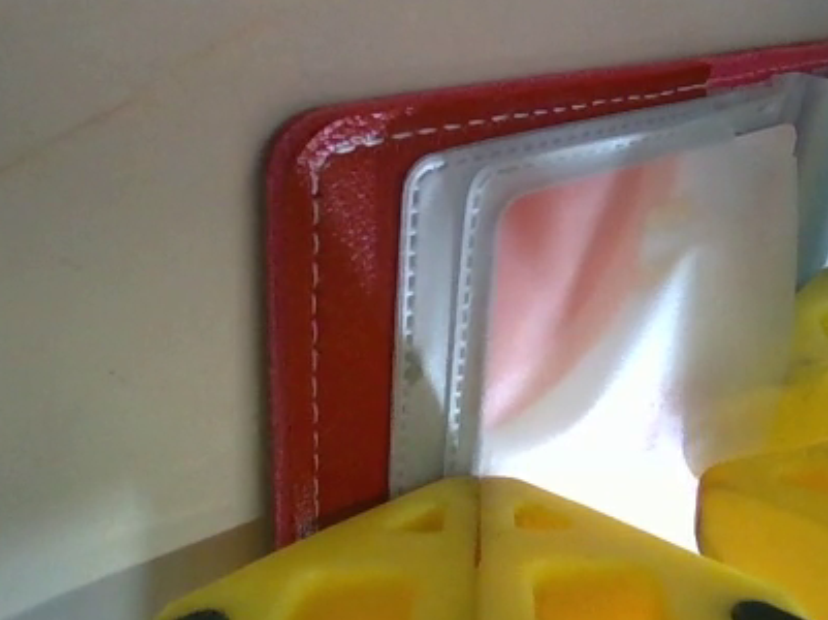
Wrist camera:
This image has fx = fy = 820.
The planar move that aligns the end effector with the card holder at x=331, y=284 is 0.013 m to the left and 0.037 m up.
